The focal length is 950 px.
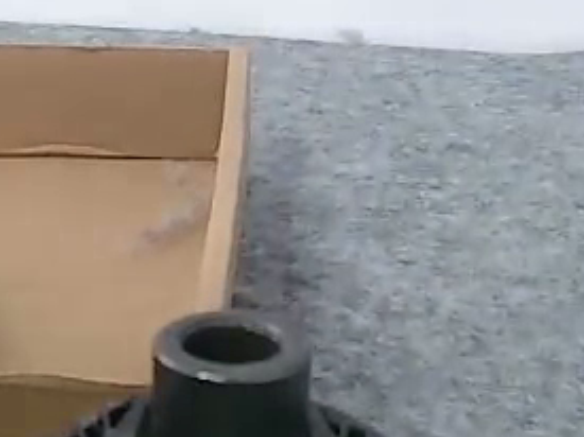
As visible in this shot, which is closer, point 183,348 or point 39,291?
point 183,348

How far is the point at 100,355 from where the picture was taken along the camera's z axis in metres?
0.23

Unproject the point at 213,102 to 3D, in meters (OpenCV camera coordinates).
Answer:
(-0.025, -0.037, 0.304)

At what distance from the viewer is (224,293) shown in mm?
193

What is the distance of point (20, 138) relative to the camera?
31.2 centimetres

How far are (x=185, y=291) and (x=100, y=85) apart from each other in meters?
0.08

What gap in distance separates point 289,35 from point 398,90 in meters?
0.07

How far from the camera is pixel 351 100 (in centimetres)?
36.9

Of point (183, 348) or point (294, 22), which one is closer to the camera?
point (183, 348)

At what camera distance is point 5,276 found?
0.26 m

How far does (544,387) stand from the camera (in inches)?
9.04

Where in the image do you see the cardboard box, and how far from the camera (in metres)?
(7, 100), 0.306 metres

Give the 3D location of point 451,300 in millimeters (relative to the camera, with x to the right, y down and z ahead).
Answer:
(43, 22, 259)

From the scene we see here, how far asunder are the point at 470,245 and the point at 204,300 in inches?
4.66

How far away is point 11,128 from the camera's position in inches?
12.21

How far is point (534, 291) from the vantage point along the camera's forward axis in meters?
0.26

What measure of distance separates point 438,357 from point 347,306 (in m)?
0.03

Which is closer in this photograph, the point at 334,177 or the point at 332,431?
the point at 332,431
